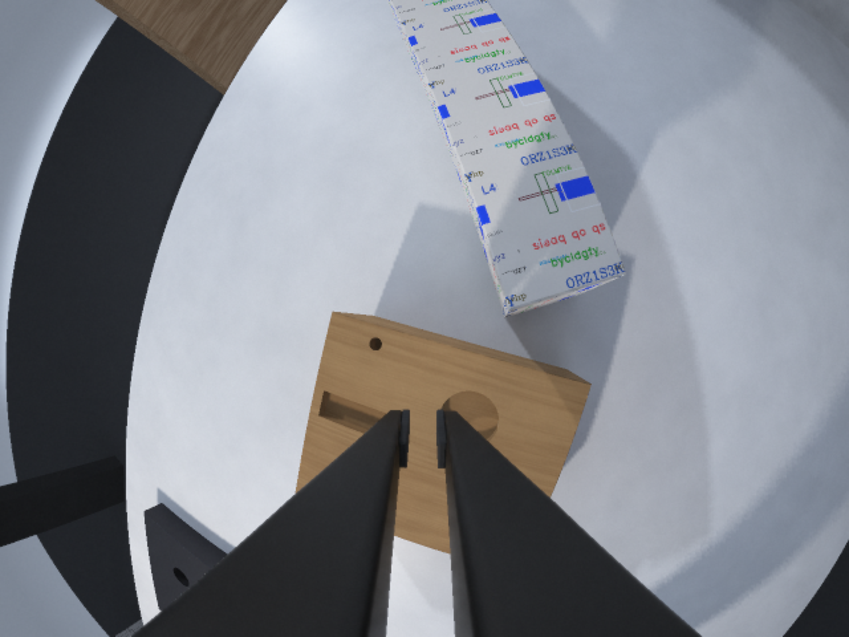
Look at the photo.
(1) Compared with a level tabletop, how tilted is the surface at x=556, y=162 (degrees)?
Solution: 0 degrees
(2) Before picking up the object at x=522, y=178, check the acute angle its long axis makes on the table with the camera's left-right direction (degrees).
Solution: 74 degrees
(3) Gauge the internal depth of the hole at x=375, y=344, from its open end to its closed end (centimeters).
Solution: 0.8 cm
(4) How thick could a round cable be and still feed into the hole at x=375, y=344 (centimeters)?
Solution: 0.6 cm
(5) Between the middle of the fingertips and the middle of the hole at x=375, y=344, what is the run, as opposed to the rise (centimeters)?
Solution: 4.0 cm
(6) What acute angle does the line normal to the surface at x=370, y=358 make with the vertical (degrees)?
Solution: 0 degrees
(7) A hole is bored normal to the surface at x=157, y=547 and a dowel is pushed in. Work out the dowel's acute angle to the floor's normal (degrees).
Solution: 0 degrees
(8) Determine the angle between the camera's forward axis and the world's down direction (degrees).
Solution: 12 degrees
